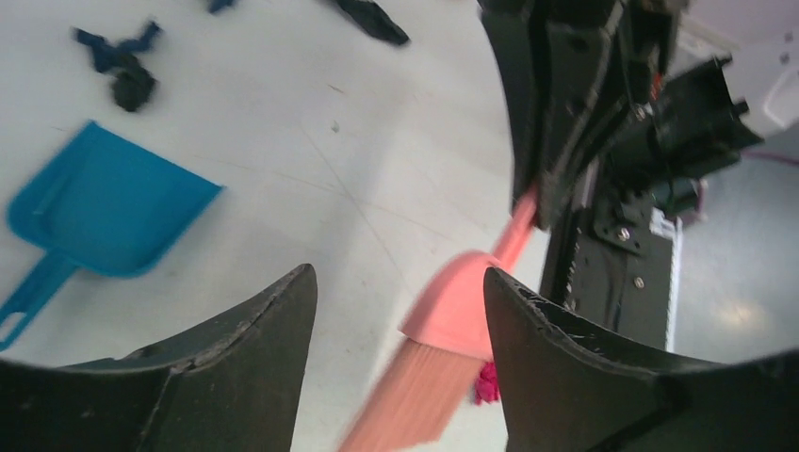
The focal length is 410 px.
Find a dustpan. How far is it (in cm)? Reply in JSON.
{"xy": [104, 212], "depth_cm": 33.5}
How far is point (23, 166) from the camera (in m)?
0.334
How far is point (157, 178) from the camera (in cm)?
35.4
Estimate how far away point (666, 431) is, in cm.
4.8
